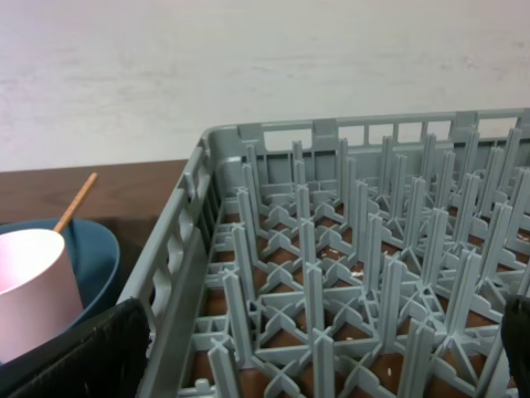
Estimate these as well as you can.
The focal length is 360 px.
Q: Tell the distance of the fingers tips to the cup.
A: around 23.6 cm
